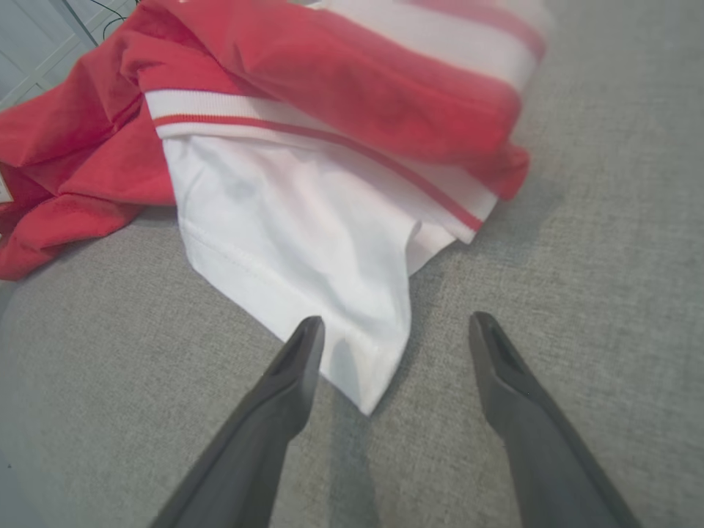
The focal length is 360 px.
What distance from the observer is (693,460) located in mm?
60

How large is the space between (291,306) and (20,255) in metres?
0.230

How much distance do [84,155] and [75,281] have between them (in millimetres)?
75

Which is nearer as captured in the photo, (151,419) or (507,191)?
(507,191)

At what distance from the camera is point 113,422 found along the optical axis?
0.148 meters

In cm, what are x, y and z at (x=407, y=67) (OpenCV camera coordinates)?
(1.3, -4.5, 8.0)

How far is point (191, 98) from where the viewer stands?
0.145 metres

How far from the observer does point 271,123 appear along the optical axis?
139mm

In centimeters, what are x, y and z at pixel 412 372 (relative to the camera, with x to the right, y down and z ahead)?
(1.6, 2.9, 9.6)

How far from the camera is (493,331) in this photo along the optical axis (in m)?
0.085

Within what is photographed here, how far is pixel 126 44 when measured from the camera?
0.529ft

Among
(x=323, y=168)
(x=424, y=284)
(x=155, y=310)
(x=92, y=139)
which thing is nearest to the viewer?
(x=424, y=284)

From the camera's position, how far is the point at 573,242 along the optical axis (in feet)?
0.301

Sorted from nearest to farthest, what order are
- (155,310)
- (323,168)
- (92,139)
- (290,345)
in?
(290,345) < (323,168) < (155,310) < (92,139)

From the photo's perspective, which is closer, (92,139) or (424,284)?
(424,284)

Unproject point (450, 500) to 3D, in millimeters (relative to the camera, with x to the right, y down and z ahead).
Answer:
(22, 53, 78)

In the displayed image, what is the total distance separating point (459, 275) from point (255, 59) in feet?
0.269

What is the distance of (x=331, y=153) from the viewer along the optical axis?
12.9 cm

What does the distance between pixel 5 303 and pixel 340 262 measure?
0.910ft

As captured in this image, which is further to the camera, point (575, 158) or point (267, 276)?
point (267, 276)

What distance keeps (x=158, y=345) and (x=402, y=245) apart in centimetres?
11.3

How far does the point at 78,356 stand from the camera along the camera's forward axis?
0.597ft

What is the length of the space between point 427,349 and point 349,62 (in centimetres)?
7.3
